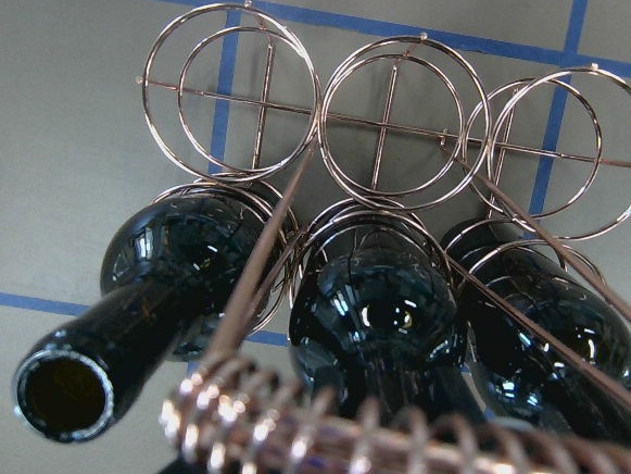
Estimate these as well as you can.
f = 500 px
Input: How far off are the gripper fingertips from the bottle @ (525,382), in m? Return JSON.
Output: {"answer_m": 0.085}
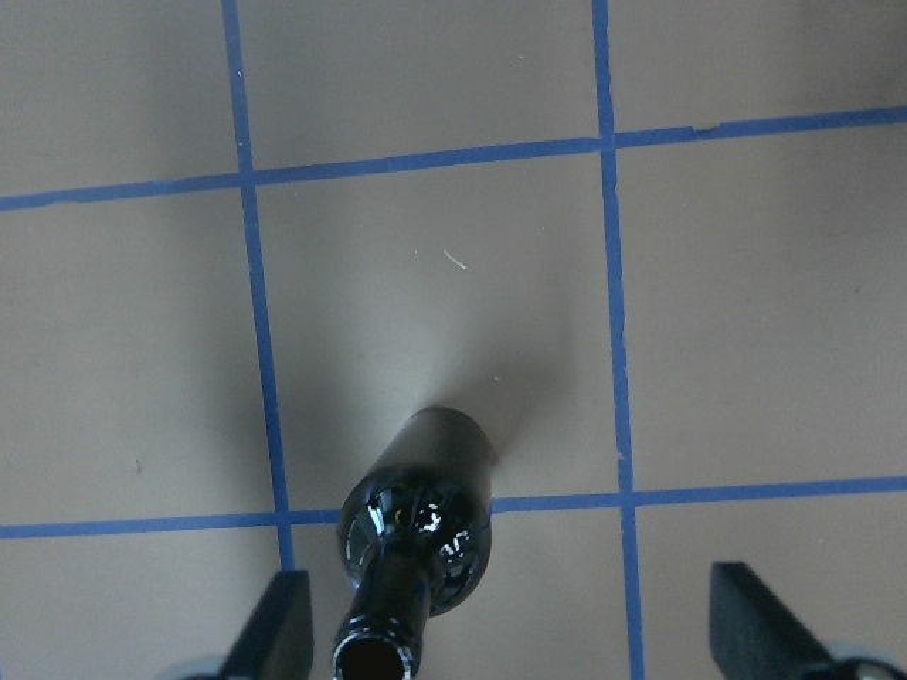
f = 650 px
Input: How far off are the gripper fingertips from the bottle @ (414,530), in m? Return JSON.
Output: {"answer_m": 0.125}
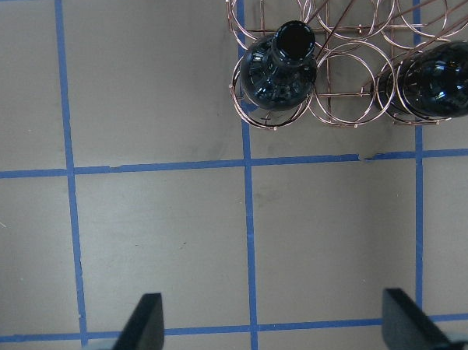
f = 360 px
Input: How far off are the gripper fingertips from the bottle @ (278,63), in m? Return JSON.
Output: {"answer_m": 0.158}
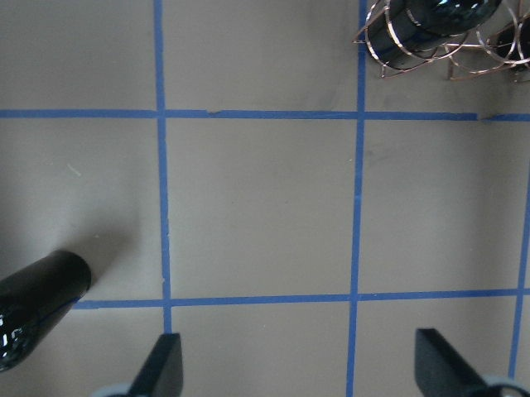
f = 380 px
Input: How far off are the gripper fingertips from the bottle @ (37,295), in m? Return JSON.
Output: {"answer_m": 0.307}
